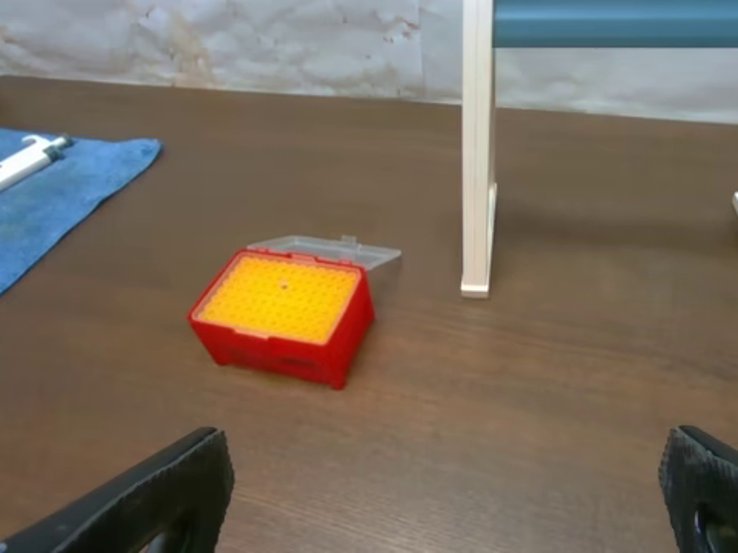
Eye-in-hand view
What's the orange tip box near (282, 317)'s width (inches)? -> 5.3 in.
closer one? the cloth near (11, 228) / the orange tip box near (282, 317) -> The orange tip box.
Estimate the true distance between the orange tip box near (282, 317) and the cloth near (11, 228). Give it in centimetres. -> 43.3 cm.
